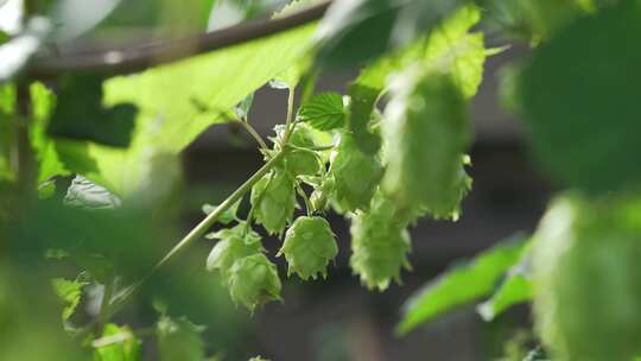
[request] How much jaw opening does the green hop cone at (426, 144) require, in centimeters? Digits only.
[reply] 2.4
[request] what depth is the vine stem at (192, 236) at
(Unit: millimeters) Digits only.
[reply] 730
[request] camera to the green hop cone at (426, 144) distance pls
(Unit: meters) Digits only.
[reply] 0.525
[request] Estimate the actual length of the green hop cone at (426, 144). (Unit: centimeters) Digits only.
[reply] 4.1
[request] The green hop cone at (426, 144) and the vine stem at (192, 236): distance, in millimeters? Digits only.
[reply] 222
